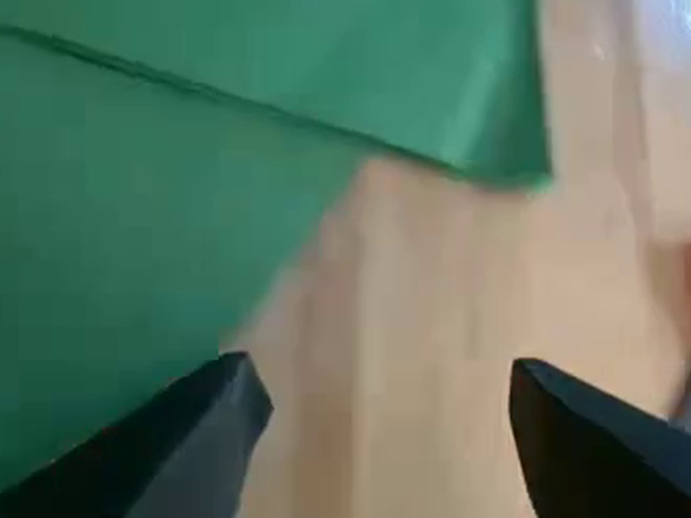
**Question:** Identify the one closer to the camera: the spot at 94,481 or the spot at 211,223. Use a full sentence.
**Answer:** Weighing the spot at 94,481 against the spot at 211,223 for camera distance, the nearer is the spot at 94,481.

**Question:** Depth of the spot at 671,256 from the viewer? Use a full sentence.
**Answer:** The spot at 671,256 is at a depth of 16.9cm.

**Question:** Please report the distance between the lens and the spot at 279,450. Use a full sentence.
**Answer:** The spot at 279,450 sits 10.6cm from the camera.

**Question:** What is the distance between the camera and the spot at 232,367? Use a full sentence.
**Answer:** From the viewpoint of this photo, the spot at 232,367 is 9.7cm away.

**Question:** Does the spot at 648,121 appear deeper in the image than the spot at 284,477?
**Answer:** Yes

